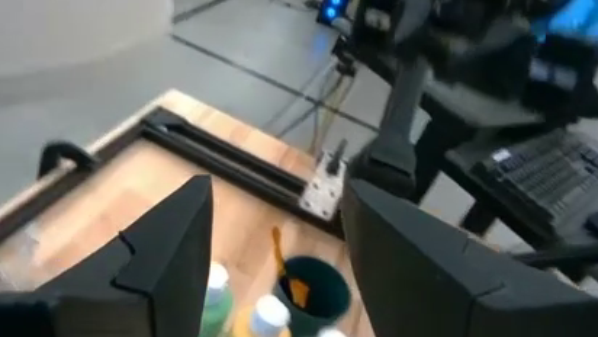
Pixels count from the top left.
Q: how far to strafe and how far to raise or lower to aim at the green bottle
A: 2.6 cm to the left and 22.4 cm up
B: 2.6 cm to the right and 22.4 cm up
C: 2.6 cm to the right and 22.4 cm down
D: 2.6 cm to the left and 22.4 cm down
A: D
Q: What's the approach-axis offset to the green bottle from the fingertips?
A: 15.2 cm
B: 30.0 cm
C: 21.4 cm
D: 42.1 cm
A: C
